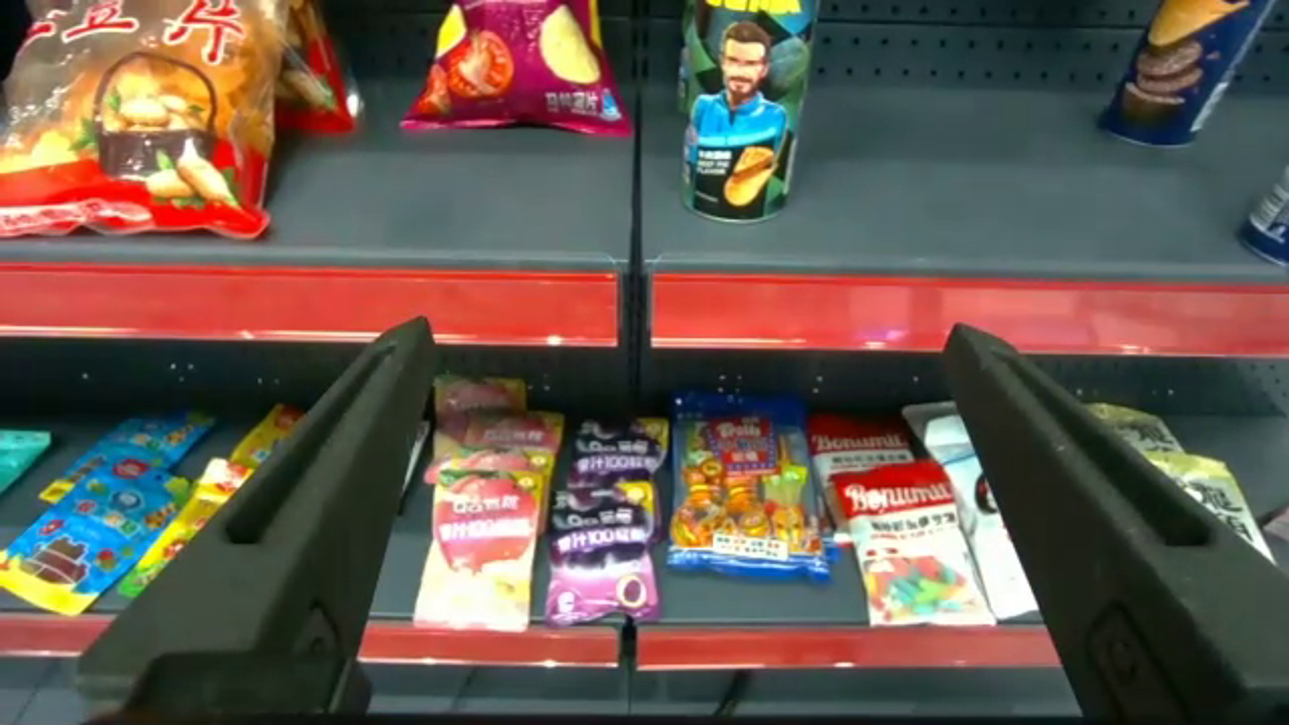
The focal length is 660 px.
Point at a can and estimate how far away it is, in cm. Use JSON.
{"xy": [750, 39], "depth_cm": 32.8}
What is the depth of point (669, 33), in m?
0.550
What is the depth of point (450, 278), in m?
0.346
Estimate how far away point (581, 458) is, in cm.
74.4
